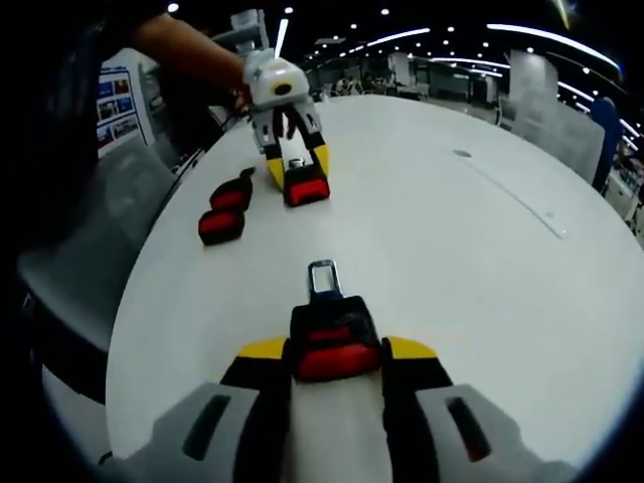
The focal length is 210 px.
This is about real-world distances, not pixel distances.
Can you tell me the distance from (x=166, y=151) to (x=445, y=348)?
266.5 cm

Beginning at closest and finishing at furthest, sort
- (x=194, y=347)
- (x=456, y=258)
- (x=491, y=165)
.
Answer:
1. (x=194, y=347)
2. (x=456, y=258)
3. (x=491, y=165)

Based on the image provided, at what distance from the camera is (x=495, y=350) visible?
104 millimetres

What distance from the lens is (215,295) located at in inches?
6.74

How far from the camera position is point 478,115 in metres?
3.337

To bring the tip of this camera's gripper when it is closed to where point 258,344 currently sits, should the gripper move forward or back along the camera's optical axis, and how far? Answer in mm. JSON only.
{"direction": "back", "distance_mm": 31}

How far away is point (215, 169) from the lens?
428 millimetres

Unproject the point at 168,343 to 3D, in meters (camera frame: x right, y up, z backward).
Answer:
(-0.144, -0.086, -0.136)

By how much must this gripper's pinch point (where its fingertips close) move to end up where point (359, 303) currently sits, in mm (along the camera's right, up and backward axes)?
(15, 27, -2)

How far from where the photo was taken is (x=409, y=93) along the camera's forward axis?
13.505 feet

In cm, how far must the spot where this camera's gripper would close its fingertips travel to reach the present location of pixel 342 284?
5.3

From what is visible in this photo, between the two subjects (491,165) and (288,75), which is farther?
(491,165)

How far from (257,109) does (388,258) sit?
0.252 meters

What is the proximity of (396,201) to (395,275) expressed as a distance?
10.9 centimetres

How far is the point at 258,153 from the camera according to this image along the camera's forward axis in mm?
451

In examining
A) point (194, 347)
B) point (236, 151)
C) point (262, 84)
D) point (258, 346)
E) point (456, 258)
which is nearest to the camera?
point (258, 346)

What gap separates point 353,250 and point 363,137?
0.362 m

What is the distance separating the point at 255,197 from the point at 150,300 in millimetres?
199

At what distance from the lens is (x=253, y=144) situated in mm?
532

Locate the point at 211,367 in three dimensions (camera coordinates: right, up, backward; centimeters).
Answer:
(-8.7, -9.0, -12.3)

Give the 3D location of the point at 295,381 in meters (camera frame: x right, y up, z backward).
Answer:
(-0.021, -0.086, -0.115)

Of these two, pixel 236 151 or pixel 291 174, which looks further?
pixel 236 151

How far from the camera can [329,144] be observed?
16.55 inches

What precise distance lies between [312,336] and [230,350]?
0.073 metres

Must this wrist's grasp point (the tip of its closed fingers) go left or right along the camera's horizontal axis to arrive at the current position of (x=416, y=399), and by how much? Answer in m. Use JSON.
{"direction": "right", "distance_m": 0.025}

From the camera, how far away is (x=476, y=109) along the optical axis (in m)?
3.515
